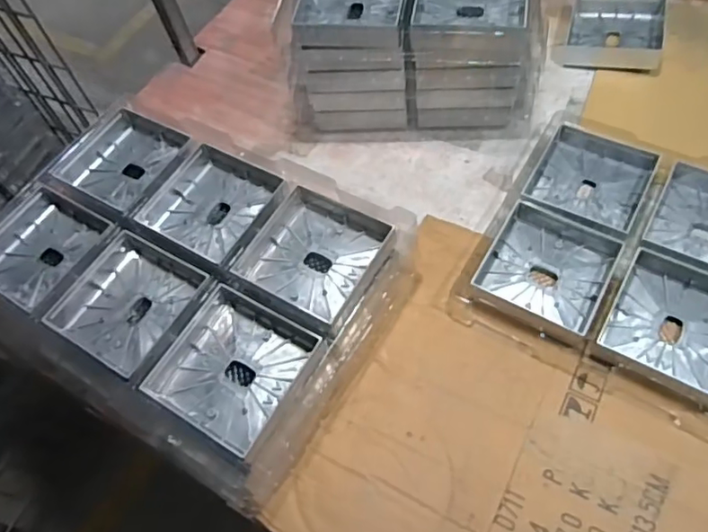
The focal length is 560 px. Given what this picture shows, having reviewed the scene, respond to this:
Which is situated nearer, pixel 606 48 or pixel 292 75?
pixel 292 75

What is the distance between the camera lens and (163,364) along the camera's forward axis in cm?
57.4

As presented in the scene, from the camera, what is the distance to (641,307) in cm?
63.6

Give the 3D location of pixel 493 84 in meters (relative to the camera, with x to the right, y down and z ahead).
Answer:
(0.184, -0.238, 0.733)

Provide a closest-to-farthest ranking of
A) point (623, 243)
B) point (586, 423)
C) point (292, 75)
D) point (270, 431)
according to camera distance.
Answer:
1. point (270, 431)
2. point (586, 423)
3. point (623, 243)
4. point (292, 75)

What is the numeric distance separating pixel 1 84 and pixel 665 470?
1.287 metres

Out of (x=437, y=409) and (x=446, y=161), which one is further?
(x=446, y=161)

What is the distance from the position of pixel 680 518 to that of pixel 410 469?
10.44 inches

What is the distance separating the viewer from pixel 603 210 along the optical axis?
0.721m

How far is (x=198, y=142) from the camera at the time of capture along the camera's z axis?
714 mm

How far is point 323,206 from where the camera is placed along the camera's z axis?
66.9 centimetres

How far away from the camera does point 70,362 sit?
0.613 metres

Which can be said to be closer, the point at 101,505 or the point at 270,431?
the point at 270,431

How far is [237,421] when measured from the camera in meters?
0.556

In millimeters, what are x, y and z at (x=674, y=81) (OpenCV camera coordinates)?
(527, -304, 916)

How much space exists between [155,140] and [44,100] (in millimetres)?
603

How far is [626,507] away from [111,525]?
1.195 meters

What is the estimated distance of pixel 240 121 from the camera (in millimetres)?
889

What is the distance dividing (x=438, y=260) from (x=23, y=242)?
529 mm

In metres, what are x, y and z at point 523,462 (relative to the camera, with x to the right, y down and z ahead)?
(0.175, 0.203, 0.577)

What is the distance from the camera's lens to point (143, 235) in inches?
26.16

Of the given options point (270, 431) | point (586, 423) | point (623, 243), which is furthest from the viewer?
point (623, 243)

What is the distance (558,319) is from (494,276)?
88mm
